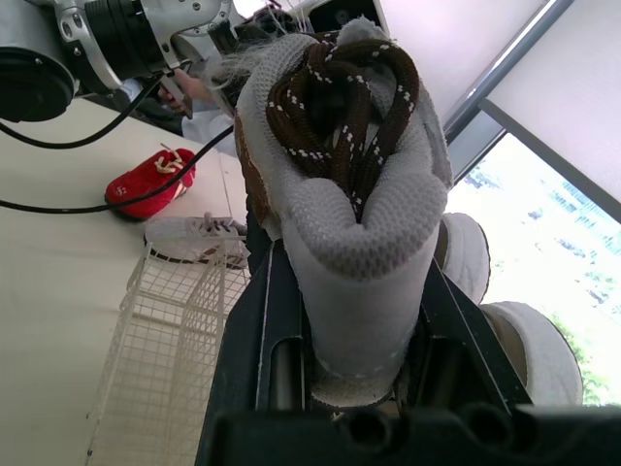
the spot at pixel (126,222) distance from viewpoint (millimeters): 495
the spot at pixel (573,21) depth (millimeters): 946
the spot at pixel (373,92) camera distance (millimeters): 72
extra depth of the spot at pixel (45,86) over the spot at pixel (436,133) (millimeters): 172
